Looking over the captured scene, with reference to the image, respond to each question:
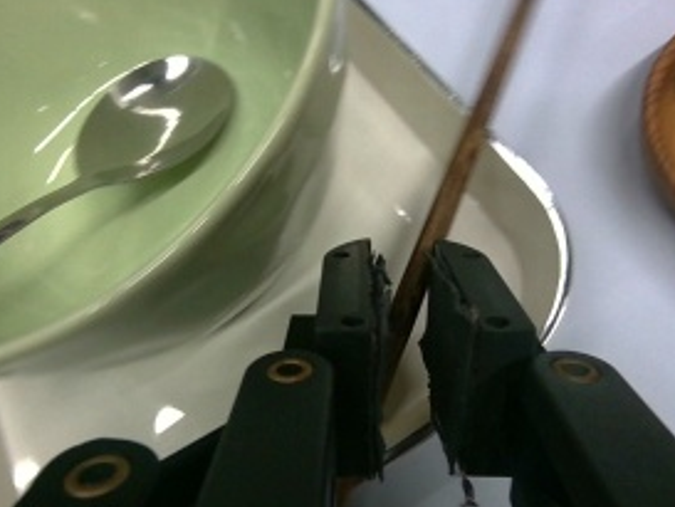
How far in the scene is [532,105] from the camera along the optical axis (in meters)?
0.142

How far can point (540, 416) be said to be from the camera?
2.53 inches

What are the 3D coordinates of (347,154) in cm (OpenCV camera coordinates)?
(0.3, -2.7, 14.7)

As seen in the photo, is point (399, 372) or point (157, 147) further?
point (157, 147)

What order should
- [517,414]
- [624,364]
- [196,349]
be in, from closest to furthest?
[517,414] < [624,364] < [196,349]

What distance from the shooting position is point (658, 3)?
0.144 m

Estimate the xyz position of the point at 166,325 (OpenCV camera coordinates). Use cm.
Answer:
(-2.8, 1.2, 9.0)

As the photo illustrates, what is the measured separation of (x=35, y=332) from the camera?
7.1cm

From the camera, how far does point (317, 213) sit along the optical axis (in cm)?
14.1

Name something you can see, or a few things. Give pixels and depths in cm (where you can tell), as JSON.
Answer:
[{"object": "green bowl", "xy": [75, 159]}, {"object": "chopstick", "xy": [458, 179], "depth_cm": 13.1}, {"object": "small silvery plate", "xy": [517, 221], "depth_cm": 12.1}]

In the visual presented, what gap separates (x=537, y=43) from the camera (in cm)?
14.8

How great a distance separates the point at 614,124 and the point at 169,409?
13.2 centimetres

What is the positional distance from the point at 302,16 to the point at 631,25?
90 mm

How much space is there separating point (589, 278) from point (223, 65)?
0.366ft

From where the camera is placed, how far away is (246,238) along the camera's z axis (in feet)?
0.277

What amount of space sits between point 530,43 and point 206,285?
0.383 feet

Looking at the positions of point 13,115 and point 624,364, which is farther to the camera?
point 13,115

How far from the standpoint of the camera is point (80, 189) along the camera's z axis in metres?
0.127
